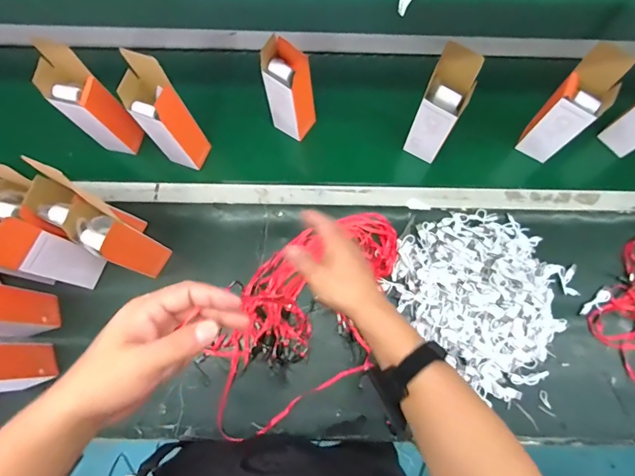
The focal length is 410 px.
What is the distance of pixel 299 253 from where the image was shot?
50.2cm

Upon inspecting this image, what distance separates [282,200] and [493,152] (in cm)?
49.9

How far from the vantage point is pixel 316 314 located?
0.72 meters

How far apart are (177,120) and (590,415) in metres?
0.86

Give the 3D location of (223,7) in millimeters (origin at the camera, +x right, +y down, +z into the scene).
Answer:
(-226, -559, 1003)

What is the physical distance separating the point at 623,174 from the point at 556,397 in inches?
23.09

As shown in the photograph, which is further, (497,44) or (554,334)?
(497,44)

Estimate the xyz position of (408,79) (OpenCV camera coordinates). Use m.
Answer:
(0.187, -0.324, 0.818)

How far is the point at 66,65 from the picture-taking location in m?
0.70

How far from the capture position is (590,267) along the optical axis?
2.372 feet

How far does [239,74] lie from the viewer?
2.728 feet

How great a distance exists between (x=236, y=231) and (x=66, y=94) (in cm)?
34.5

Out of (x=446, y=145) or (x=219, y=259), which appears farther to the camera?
(x=446, y=145)

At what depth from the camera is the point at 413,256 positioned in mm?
724

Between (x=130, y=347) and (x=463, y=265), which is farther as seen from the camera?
(x=463, y=265)

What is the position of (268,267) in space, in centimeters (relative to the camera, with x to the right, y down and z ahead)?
(-8.7, 5.4, 74.8)

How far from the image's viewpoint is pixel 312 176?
32.18 inches

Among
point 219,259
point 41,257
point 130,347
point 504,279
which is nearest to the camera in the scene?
point 130,347

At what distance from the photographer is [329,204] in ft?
2.55

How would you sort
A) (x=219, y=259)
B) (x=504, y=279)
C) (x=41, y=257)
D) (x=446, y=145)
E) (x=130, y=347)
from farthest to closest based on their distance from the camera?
1. (x=446, y=145)
2. (x=219, y=259)
3. (x=504, y=279)
4. (x=41, y=257)
5. (x=130, y=347)

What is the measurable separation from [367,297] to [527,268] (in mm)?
399

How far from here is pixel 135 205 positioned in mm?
801

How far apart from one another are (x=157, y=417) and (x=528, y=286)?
0.66m
